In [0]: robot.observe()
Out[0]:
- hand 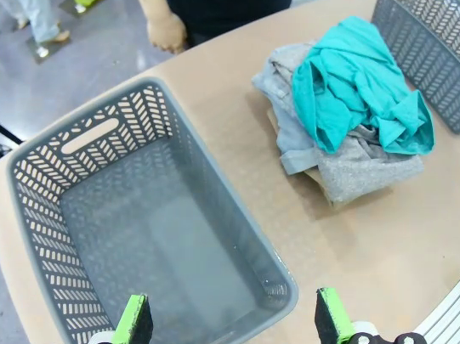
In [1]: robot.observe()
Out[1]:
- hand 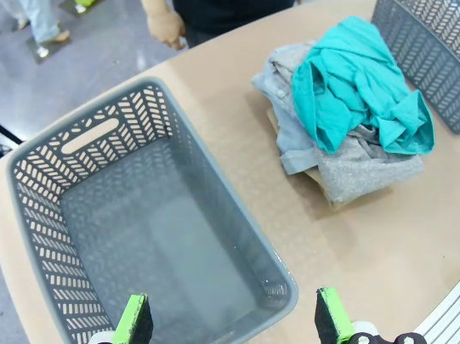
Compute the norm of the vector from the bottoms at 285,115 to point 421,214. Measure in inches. Just about 10.3 inches.
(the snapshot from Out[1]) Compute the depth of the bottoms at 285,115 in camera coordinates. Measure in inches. The camera is 16.1 inches from the bottoms at 285,115.
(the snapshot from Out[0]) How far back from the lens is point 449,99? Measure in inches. About 17.3 inches from the camera.
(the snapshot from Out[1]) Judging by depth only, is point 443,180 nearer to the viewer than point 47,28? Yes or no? yes
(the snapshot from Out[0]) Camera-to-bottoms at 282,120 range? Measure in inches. 16.4 inches.
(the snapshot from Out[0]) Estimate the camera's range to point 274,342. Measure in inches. Somewhere near 13.7 inches.
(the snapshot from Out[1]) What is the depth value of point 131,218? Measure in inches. 16.1 inches or so.
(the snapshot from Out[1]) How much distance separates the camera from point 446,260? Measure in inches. Estimated at 15.1 inches.
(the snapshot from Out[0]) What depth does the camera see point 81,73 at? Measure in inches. Roughly 64.4 inches from the viewpoint.
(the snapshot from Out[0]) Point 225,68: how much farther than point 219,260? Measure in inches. It's 4.9 inches deeper.
